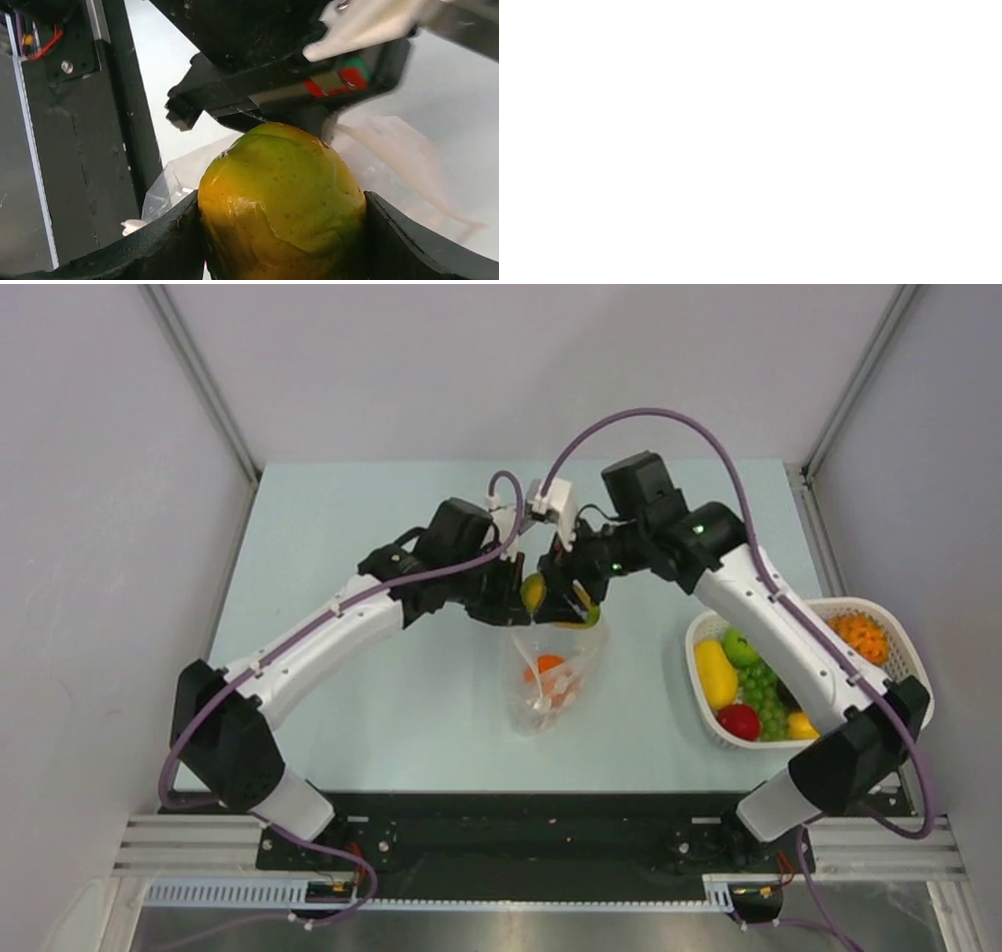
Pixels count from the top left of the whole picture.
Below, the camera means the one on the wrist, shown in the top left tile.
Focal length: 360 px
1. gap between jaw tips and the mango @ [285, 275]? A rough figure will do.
4 cm
